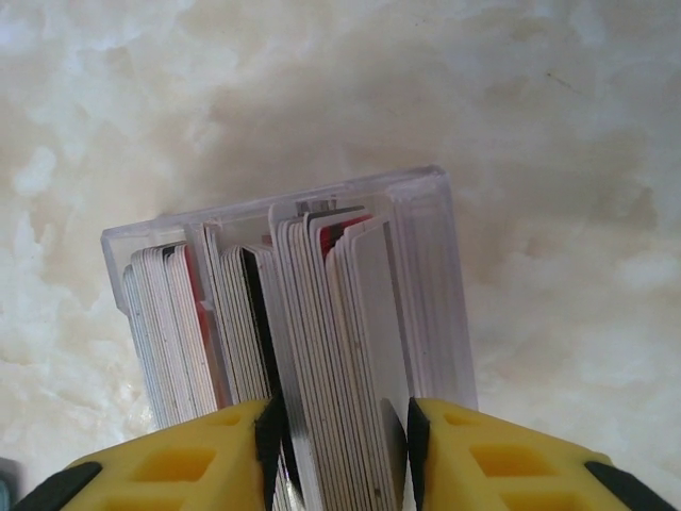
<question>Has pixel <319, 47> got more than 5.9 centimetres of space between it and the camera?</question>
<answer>Yes.</answer>
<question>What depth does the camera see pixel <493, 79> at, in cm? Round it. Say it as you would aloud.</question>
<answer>Thirteen centimetres.</answer>
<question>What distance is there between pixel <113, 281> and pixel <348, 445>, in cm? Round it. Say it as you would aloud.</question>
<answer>Thirteen centimetres.</answer>
